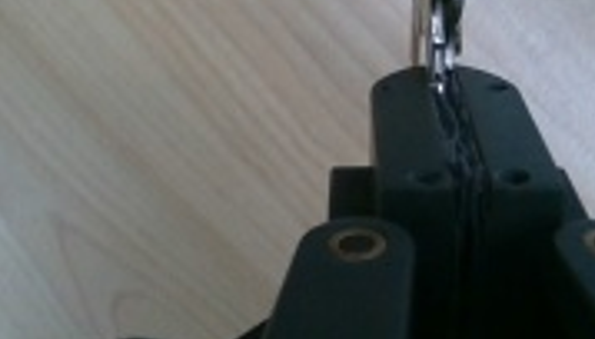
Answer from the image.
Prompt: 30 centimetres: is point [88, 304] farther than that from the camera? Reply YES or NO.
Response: NO

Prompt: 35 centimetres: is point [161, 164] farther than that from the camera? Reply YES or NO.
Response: NO

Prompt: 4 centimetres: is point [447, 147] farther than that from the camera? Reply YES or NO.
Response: YES

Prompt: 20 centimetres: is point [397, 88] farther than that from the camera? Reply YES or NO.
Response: NO

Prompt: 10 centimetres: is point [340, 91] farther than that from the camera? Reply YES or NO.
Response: YES

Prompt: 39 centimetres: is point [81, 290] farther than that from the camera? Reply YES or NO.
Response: NO

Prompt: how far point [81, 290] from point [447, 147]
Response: 17.2 centimetres

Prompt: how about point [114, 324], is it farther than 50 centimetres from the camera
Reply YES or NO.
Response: NO

